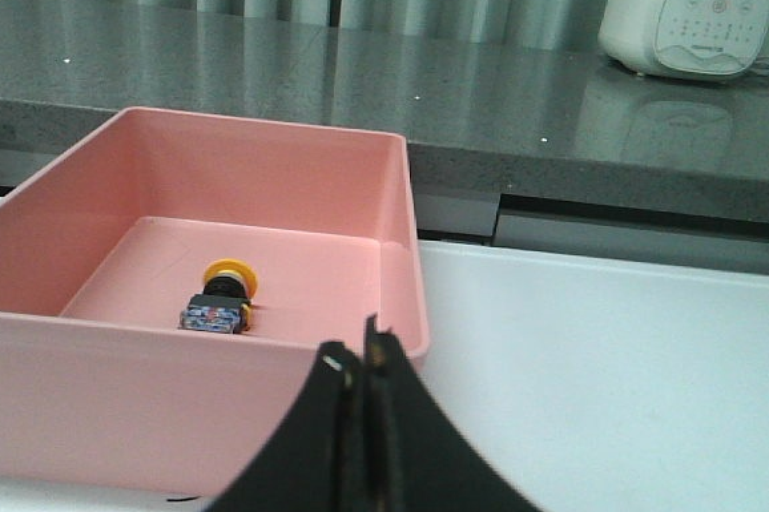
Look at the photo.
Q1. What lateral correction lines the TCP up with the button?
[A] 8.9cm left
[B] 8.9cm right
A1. [A] 8.9cm left

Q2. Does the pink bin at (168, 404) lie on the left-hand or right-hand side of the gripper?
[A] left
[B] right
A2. [A] left

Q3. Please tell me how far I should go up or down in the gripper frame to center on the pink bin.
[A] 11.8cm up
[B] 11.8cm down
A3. [B] 11.8cm down

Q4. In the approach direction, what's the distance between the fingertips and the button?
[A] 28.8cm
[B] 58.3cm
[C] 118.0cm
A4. [A] 28.8cm

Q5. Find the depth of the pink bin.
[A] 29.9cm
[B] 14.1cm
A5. [A] 29.9cm

